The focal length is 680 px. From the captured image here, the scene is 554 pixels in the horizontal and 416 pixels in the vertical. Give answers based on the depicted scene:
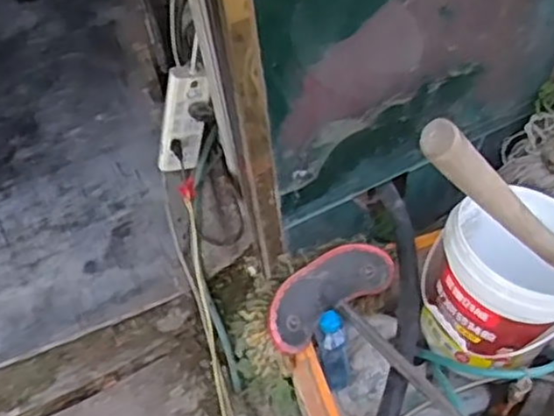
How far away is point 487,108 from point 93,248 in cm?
88.6

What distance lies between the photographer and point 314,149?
1164 mm

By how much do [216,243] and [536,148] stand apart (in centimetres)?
69.1

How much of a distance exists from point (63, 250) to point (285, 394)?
571 millimetres

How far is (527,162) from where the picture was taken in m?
1.33

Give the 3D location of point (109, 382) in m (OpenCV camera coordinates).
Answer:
(-0.327, 0.348, 1.373)

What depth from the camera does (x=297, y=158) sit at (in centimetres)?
113.9

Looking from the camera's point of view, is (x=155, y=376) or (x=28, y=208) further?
(x=28, y=208)

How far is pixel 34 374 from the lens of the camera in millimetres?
1381

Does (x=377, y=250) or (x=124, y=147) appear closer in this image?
(x=377, y=250)

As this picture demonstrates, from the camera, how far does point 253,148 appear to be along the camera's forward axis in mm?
1032

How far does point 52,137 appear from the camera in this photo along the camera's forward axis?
5.576ft

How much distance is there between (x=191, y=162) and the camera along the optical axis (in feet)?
4.90

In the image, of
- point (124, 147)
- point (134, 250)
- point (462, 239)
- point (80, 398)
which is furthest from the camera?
point (124, 147)

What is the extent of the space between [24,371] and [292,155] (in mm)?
703

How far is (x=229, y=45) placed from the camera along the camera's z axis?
2.905 ft

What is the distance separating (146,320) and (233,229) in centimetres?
26.2

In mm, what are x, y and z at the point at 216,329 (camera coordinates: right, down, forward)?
(-122, 252, 1402)

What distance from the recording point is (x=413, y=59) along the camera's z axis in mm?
1140

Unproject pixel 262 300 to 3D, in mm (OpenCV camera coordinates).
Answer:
(-24, 157, 1139)

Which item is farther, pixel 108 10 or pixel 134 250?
pixel 108 10

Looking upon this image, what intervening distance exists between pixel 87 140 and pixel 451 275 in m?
0.95

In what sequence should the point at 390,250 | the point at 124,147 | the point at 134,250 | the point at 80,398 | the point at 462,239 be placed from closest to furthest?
the point at 462,239, the point at 390,250, the point at 80,398, the point at 134,250, the point at 124,147
